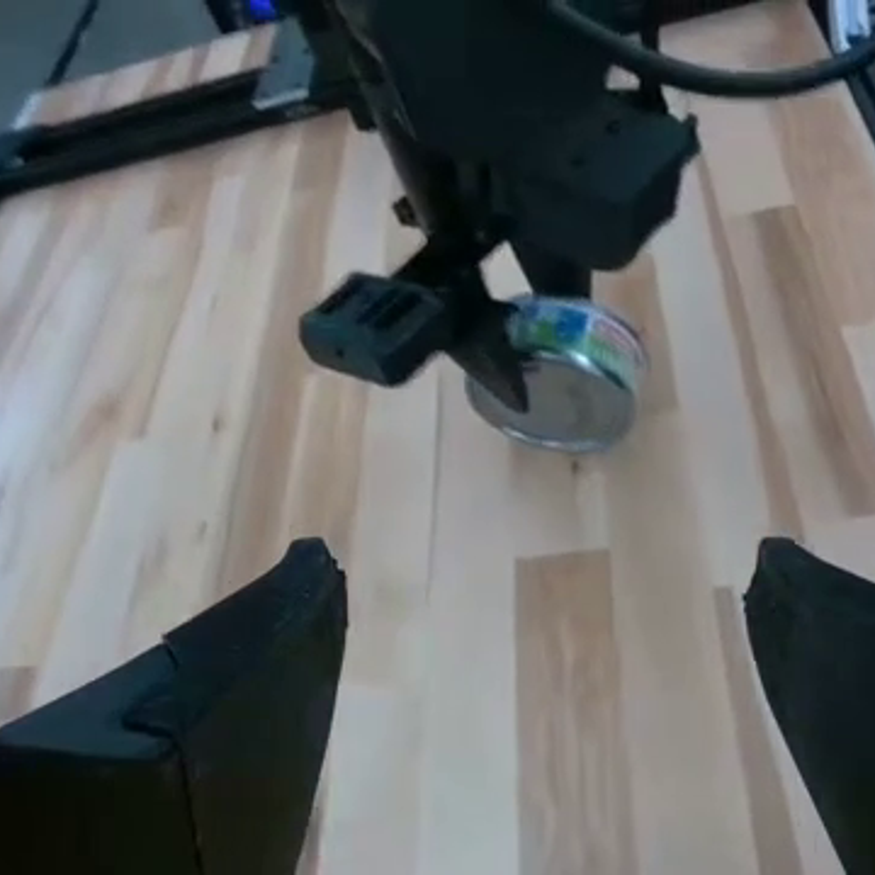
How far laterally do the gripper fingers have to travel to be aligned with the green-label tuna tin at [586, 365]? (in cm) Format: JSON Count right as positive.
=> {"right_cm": 4.0}
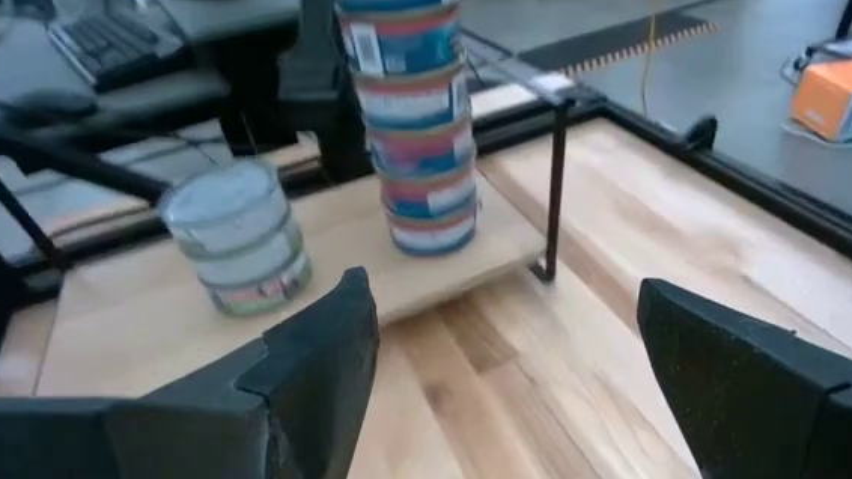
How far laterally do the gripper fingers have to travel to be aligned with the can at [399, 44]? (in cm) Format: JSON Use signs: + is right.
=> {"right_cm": -5.6}
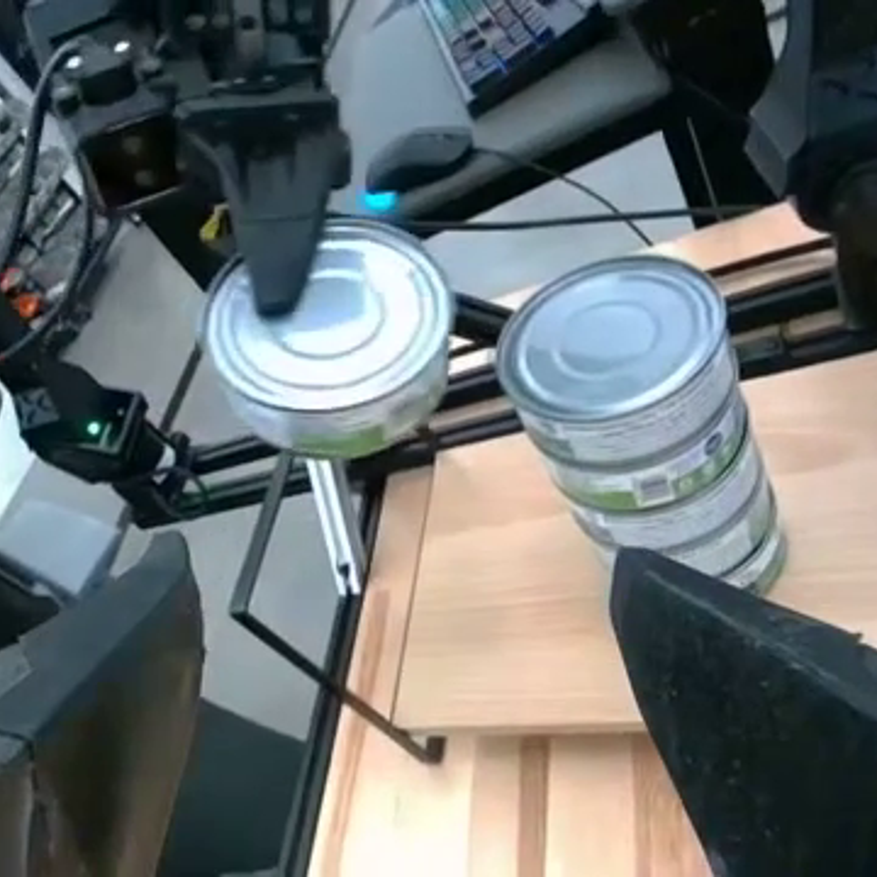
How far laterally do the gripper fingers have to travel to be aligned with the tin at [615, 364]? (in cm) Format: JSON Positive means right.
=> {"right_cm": 8.7}
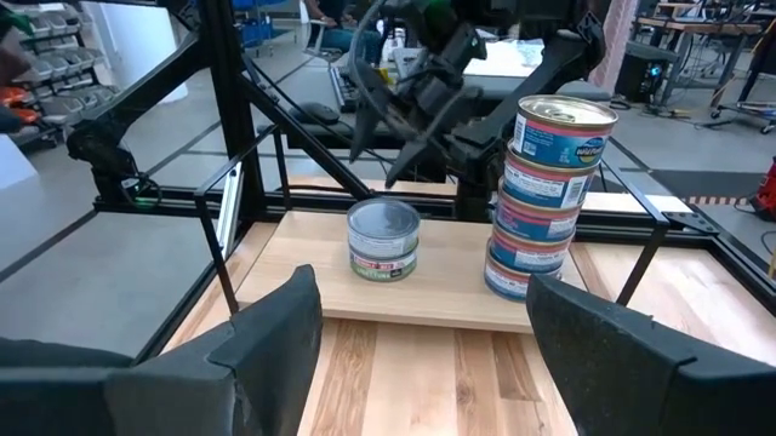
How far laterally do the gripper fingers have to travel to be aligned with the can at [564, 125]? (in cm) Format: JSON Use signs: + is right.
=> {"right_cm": 13.3}
